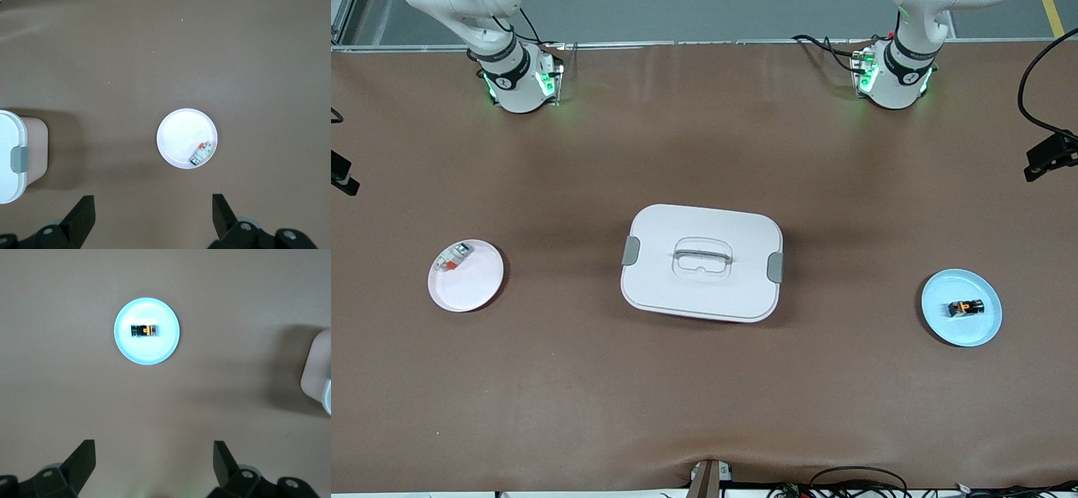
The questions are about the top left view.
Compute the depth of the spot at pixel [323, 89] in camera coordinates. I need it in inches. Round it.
24

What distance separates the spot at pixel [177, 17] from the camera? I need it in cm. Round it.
60

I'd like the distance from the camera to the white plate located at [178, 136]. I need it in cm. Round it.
62

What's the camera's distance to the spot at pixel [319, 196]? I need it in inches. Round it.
24

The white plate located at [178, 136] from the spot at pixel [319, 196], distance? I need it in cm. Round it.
48

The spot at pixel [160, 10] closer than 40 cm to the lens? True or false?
False

